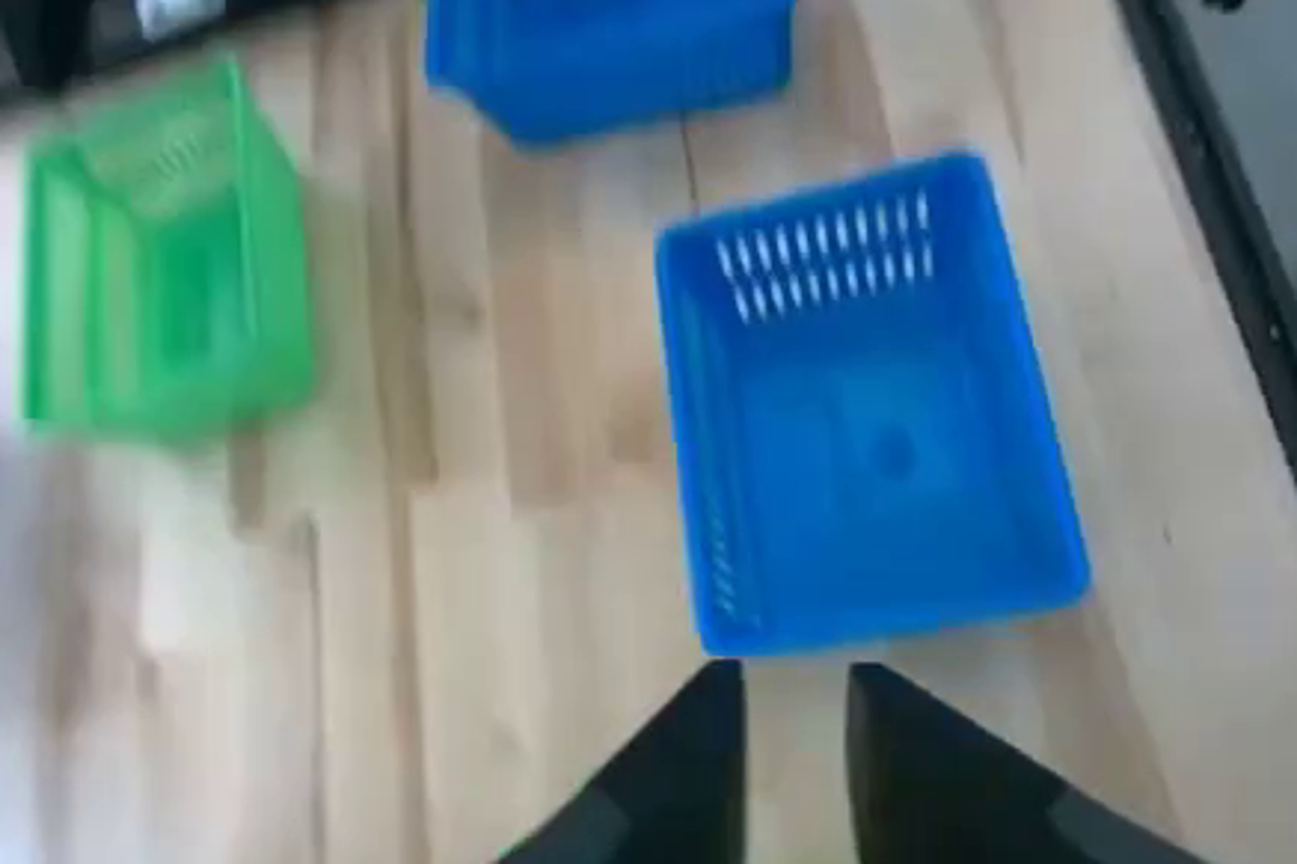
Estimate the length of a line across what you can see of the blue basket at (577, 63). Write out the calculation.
True size ≈ 14.4 cm
Opposite edges: (428, 68), (790, 68)
Apparent size = 790 - 428 = 362 px
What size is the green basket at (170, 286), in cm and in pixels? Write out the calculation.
True size ≈ 16.0 cm
Opposite edges: (169, 84), (169, 437)
Apparent size = 437 - 84 = 353 px
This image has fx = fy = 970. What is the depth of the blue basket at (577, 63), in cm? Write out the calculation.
Depth = focal length × true size / apparent size = 970 × 14.4 / 362 = 38.6 cm
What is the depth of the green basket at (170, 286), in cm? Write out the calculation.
Depth = focal length × true size / apparent size = 970 × 16.0 / 353 = 44.0 cm
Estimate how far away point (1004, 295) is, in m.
0.293
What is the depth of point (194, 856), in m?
0.373
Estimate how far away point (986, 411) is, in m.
0.337
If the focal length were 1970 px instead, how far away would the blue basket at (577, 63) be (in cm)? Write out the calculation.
Depth = focal length × true size / apparent size = 1970 × 14.4 / 362 = 78.4 cm
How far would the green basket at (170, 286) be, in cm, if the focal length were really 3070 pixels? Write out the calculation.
Depth = focal length × true size / apparent size = 3070 × 16.0 / 353 = 139.2 cm
